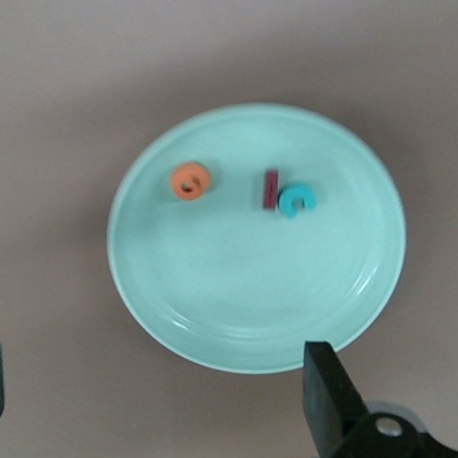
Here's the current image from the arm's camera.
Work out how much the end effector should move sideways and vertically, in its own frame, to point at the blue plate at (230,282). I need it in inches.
It's 1.6 inches right and 1.7 inches down.
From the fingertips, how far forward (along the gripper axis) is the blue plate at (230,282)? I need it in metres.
Roughly 0.200 metres ahead of the tips.
